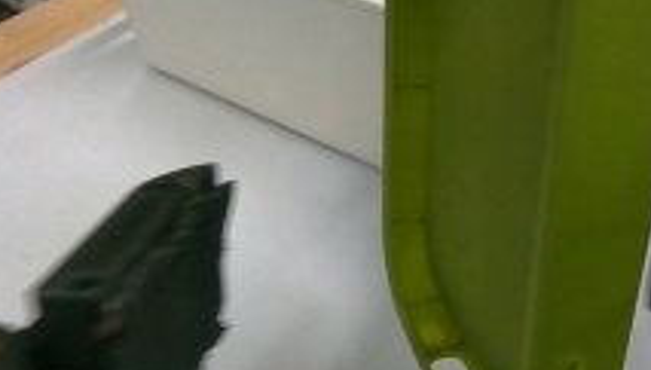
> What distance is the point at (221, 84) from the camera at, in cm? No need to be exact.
36 centimeters
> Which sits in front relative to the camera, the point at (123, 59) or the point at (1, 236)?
the point at (1, 236)
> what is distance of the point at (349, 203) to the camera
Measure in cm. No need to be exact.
31 centimeters
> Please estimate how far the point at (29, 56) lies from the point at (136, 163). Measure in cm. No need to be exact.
18 centimeters
